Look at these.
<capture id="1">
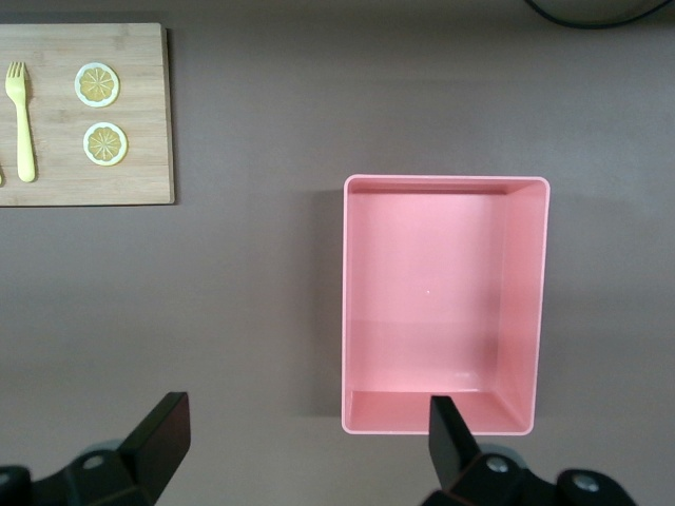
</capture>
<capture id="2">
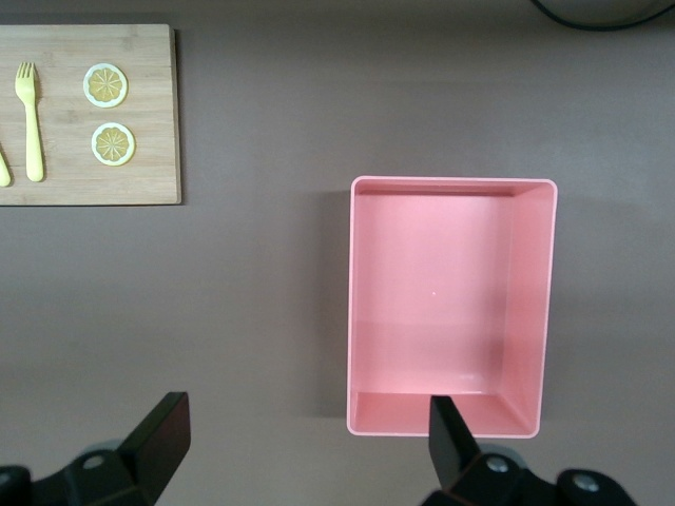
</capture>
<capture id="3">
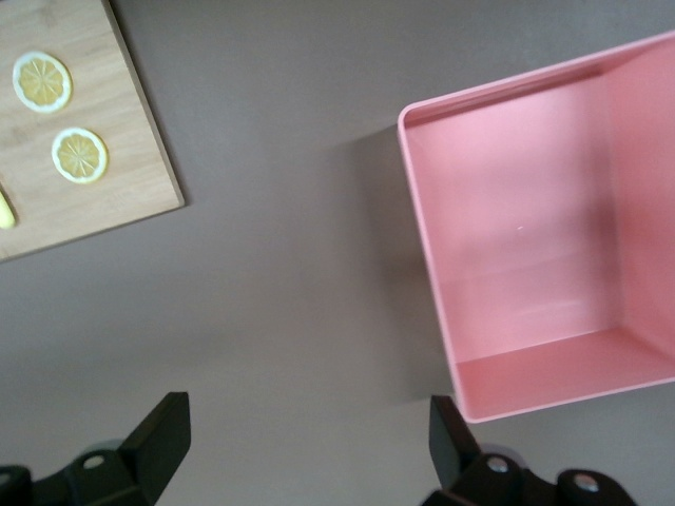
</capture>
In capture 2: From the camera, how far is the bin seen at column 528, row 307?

around 53.0 cm

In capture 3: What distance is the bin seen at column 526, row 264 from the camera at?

around 47.6 cm

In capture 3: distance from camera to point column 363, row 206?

around 46.4 cm

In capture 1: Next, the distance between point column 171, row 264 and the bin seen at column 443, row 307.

around 40.0 cm

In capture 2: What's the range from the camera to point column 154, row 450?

around 12.1 cm

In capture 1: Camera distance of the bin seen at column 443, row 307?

around 59.3 cm

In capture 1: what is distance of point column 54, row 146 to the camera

around 55.9 cm

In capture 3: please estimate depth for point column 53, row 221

around 46.0 cm

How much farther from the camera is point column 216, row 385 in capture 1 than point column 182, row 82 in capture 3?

17.8 cm

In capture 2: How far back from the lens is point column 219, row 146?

around 57.2 cm

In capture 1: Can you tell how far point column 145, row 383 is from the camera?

around 61.1 cm

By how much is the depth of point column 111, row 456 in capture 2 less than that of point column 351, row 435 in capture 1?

51.2 cm

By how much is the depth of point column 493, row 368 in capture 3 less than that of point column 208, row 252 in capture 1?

10.4 cm

